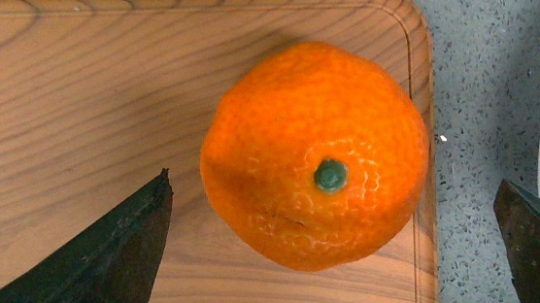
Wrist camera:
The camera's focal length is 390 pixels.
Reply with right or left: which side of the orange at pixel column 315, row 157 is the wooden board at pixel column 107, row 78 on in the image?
left

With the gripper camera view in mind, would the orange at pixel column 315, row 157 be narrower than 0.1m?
Yes.

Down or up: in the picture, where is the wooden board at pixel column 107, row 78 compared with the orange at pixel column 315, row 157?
up

